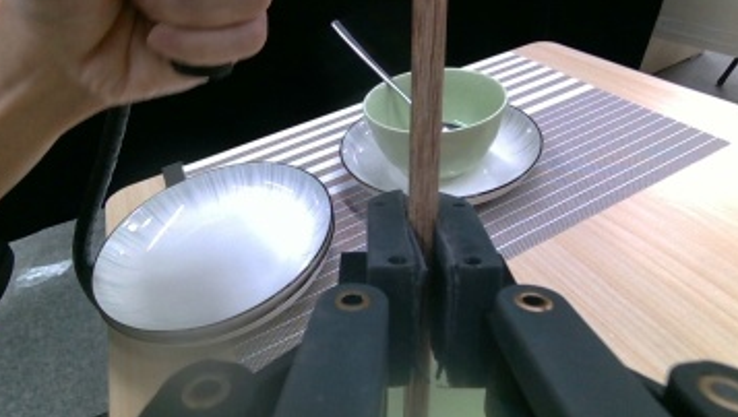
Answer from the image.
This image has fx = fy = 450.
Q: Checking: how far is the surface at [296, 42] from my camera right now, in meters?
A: 1.332 meters
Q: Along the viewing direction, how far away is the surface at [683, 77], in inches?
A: 70.1 inches
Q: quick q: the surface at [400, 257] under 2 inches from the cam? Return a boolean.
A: False
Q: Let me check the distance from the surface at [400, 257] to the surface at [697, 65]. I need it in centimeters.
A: 231.8 centimeters
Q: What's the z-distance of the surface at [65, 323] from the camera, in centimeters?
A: 123.1 centimeters
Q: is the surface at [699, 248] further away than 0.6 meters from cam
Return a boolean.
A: False
